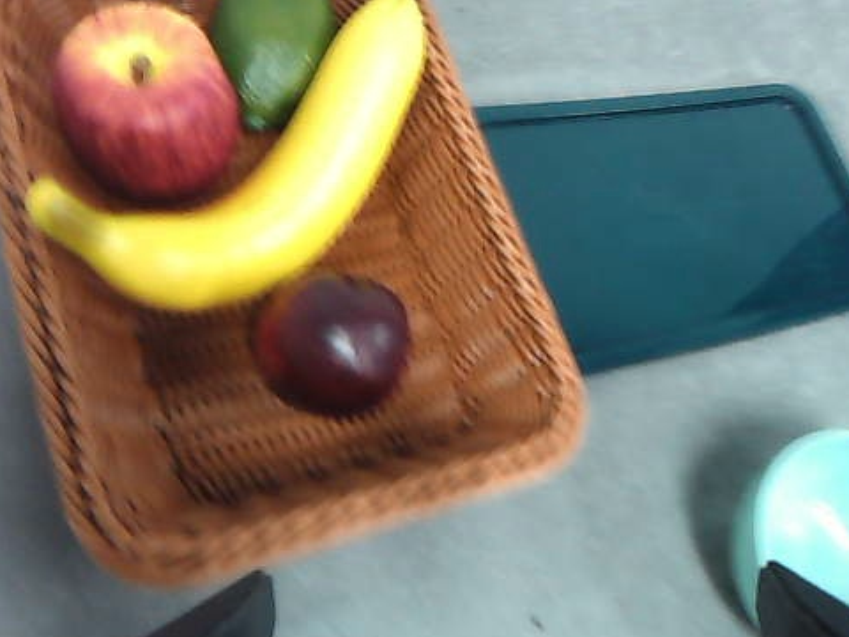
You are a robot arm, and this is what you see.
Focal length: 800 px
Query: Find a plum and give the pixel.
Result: (333, 342)
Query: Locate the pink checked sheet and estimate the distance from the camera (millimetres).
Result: The camera can't see the pink checked sheet from here.
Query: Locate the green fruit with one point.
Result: (273, 38)
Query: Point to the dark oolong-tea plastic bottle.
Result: I don't see any dark oolong-tea plastic bottle in this image.
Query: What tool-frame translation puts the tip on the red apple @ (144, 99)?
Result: 145 mm to the left / 69 mm up / 225 mm forward.
